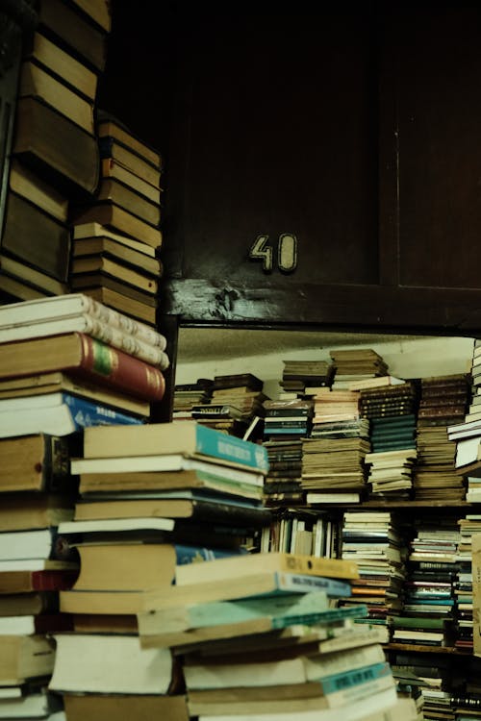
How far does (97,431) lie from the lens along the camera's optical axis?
1992 millimetres

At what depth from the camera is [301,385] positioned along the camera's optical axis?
550 cm

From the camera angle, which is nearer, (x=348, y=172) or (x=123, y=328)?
(x=123, y=328)

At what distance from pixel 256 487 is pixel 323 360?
3465 mm

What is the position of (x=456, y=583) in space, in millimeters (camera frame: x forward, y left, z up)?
(4836, -1149, -1185)

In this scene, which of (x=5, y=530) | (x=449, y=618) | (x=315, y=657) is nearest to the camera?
(x=315, y=657)

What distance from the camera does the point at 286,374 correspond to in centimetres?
554

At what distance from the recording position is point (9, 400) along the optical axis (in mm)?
2078

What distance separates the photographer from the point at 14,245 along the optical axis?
246 cm

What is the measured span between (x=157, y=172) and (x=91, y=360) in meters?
1.24

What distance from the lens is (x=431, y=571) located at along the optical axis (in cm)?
498

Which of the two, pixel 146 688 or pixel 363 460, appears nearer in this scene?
pixel 146 688

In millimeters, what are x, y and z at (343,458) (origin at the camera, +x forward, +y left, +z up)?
(5102, -580, -548)

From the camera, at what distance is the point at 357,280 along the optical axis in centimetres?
333

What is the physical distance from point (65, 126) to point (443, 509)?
10.6 ft

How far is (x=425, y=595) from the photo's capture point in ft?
16.3

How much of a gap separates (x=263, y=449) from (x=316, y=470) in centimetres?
302

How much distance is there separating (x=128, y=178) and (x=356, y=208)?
0.91 metres

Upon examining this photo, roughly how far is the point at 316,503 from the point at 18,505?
3.27m

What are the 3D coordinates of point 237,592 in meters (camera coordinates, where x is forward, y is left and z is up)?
(1.62, 0.01, -0.41)

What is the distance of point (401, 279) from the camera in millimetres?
3303

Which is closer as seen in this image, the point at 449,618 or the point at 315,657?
the point at 315,657

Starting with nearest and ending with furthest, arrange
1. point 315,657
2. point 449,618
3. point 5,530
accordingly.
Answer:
point 315,657 < point 5,530 < point 449,618
